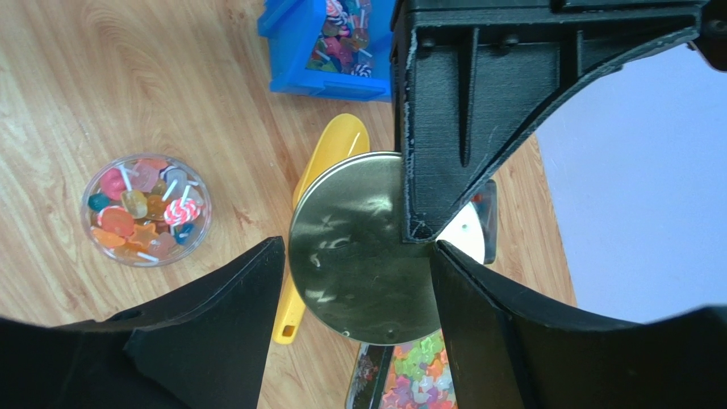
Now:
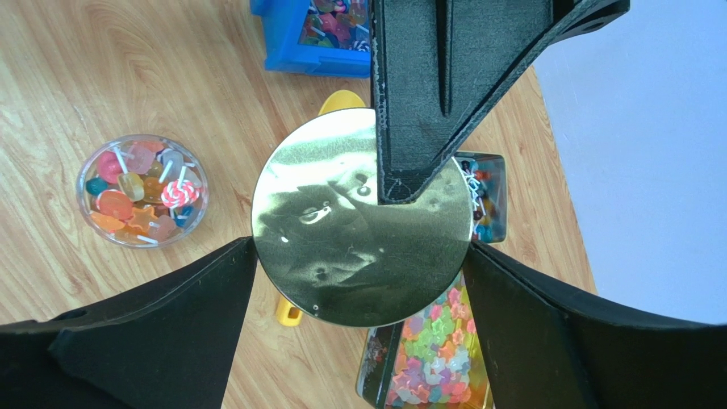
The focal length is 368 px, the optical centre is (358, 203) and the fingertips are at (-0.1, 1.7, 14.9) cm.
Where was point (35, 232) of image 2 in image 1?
[33, 246]
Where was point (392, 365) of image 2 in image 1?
[383, 384]
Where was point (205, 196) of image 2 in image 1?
[208, 215]
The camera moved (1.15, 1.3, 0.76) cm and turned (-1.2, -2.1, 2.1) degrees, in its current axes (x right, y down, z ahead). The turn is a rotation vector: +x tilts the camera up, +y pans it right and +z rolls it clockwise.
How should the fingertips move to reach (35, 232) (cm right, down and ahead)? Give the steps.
Match in image 1: (33, 246)
Lens distortion: small
Without the rotation = (33, 246) rotated by (1.2, 2.1, -2.1) degrees = (59, 248)
Parallax in x = 59 - 35 = 24 px
Pixels from centre = 59 - 358 = -299 px
Depth = (focal length × move right - pixels from centre × move ahead) / parallax = (368 × 1.15 - (-299) × 0.76) / 24 = (423.2 - (-227.24)) / 24 = 650.44 / 24 = 27.1 cm
Right of the camera ≈ -24.2 cm
Down from the camera ≈ 2.2 cm
From the fingertips = (right, down, depth) - fingertips = (-24.2, 2.2, 27.1) - (-0.1, 1.7, 14.9) = (-24.1, 0.5, 12.2) cm
Between the fingers? no
